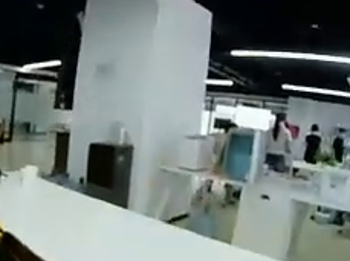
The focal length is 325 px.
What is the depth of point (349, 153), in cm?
482.3
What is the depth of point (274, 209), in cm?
217.1
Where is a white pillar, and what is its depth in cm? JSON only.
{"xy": [139, 98], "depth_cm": 290.0}
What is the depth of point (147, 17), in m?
2.814
